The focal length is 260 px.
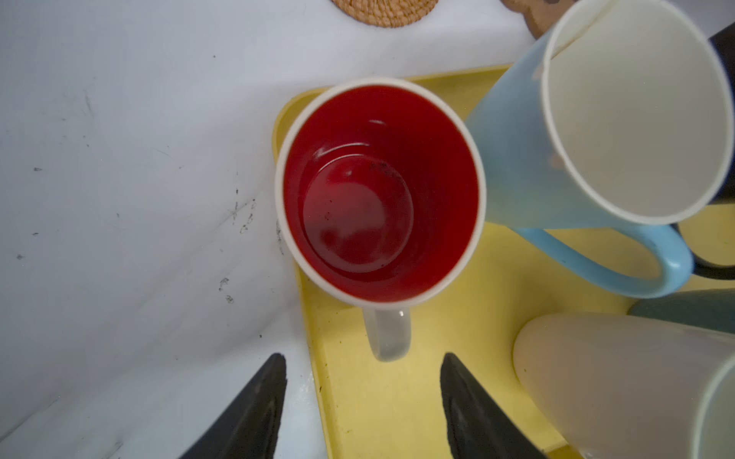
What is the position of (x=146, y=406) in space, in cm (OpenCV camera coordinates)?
(-13.0, 10.3, 15.4)

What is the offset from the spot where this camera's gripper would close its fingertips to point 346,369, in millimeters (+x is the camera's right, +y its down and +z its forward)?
(-11, 39, 75)

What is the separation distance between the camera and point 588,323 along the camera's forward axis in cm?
14.8

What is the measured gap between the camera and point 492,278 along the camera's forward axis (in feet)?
0.623

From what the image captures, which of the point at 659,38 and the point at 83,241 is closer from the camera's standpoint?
the point at 659,38

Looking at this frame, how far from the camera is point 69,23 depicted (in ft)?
0.541

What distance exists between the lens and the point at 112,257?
158 millimetres

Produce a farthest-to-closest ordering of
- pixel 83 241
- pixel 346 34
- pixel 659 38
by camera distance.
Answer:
pixel 346 34 → pixel 83 241 → pixel 659 38

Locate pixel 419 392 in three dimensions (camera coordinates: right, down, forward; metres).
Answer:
(0.038, 0.108, 0.175)

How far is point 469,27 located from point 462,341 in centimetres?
22.7

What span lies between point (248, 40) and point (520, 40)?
214 mm

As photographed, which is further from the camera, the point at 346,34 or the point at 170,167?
the point at 346,34

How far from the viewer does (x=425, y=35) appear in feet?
0.659

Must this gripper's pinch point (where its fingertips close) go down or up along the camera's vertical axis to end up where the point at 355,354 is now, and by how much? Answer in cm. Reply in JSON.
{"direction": "down", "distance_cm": 3.0}

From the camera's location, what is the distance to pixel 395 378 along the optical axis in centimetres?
17.4

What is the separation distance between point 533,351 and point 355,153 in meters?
0.165

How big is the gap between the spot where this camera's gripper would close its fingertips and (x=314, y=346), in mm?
78

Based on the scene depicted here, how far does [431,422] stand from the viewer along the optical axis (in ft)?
0.574

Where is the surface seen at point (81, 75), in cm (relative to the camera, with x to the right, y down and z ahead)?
(-17.9, -8.8, 16.3)

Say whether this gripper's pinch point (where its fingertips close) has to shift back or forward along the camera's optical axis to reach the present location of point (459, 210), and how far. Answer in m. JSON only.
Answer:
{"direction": "forward", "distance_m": 0.025}

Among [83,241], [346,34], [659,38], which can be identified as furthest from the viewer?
[346,34]

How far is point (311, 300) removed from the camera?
170 millimetres

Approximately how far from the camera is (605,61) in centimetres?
11.7

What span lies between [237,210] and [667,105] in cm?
22.6

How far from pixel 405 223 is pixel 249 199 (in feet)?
0.345

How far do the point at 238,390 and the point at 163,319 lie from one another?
6.2cm
